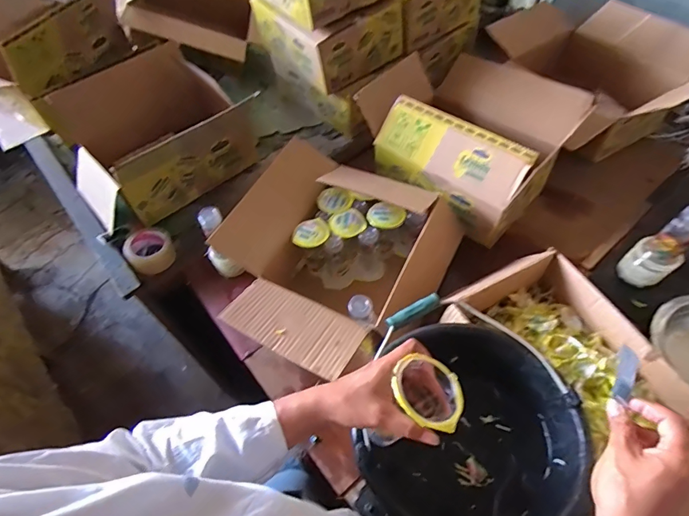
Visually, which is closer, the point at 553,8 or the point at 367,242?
the point at 367,242

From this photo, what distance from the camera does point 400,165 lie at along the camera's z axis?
948 mm

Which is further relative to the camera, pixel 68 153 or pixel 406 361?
pixel 68 153

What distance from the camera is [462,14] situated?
3.472 feet

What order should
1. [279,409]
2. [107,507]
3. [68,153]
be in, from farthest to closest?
[68,153], [279,409], [107,507]

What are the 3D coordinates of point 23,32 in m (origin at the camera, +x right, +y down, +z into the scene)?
(-0.629, -0.440, 0.757)

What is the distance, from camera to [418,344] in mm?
442

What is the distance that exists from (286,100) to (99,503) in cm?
113.7

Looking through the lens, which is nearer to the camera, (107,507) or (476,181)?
(107,507)

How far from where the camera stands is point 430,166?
2.904 ft

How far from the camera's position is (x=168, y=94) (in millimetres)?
1126

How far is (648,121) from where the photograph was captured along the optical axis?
0.994 metres

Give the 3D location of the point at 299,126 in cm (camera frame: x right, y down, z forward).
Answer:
(-13.3, -38.0, 115.8)

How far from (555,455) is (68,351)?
1.692 meters

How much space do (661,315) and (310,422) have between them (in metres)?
0.677

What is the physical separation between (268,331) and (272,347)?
0.030m

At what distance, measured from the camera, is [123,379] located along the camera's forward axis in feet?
4.799

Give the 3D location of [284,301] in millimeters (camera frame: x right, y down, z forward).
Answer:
(-108, 76, 707)

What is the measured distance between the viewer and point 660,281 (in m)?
0.816

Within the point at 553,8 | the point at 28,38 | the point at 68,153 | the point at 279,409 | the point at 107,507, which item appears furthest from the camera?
the point at 553,8

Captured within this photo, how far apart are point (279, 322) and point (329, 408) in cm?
28.2

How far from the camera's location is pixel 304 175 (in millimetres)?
923

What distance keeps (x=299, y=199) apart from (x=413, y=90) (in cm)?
39.2
